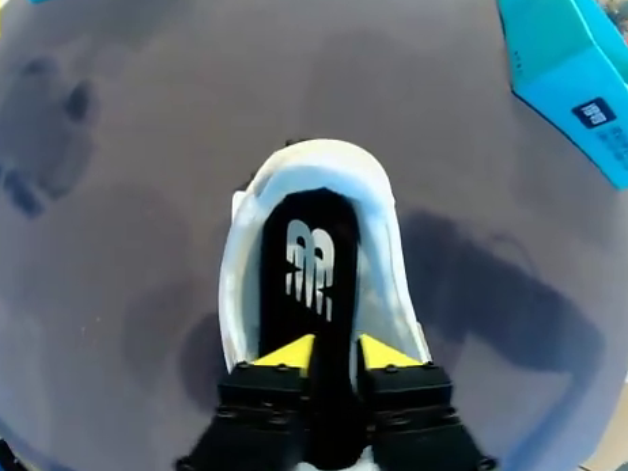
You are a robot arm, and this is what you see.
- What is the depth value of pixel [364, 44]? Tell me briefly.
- Roughly 228 mm from the viewpoint.
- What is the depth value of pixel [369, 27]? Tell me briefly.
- Roughly 231 mm from the viewpoint.
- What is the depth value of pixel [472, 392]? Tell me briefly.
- Roughly 225 mm from the viewpoint.
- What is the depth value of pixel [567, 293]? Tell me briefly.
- Roughly 258 mm from the viewpoint.
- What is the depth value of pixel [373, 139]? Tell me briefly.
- Roughly 222 mm from the viewpoint.
